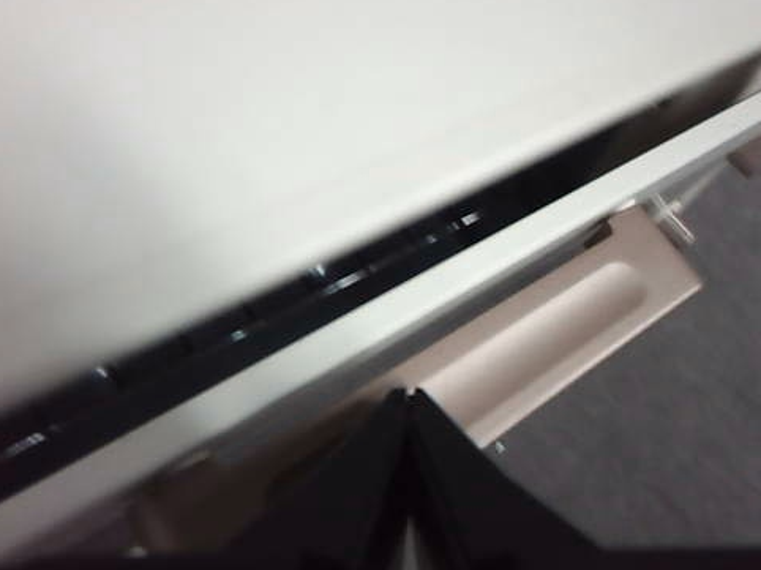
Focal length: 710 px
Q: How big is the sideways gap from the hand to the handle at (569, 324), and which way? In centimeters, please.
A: Right by 3.5 cm.
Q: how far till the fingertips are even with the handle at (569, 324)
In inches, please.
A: 1.5 in.
